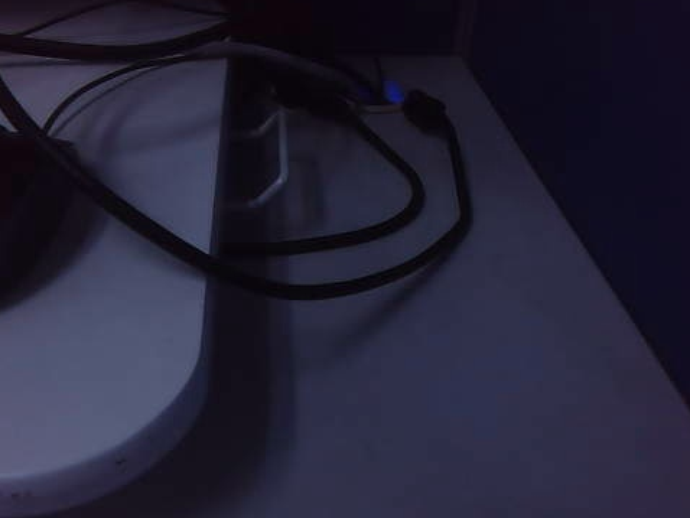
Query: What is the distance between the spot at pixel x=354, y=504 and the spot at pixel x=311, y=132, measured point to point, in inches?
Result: 12.1
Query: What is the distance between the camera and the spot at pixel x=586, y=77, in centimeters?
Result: 37.8
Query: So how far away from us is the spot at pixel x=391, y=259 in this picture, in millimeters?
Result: 361
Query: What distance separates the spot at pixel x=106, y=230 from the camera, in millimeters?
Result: 260
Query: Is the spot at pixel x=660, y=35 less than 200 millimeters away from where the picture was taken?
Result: no
